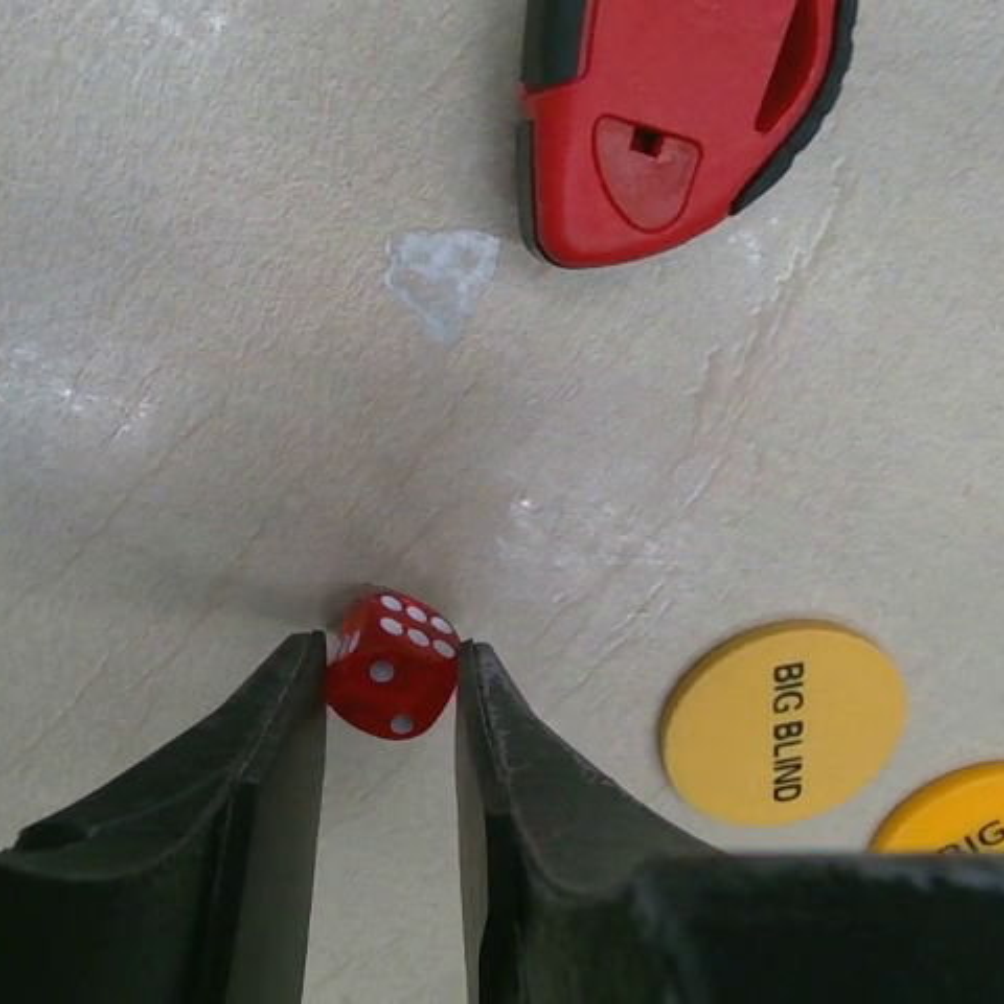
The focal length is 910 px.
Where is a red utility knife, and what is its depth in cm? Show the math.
Pixel: (682, 88)
Endpoints: (519, 133), (812, 133)
Apparent span = 812 - 519 = 293 px
Physical span ~ 3.7 cm
Distance from the camera = focal length * physical span / apparent span = 910 * 3.7 / 293 = 11.5 cm
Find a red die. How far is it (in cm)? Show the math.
Pixel: (392, 659)
Endpoints: (368, 730), (421, 603)
Apparent span = sqrt((421 - 368)**2 + (730 - 603)**2) = 138 px
Physical span ~ 2.3 cm
Distance from the camera = focal length * physical span / apparent span = 910 * 2.3 / 138 = 15.2 cm
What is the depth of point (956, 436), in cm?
15.5
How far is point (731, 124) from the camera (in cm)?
11.0
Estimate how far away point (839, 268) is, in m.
0.14
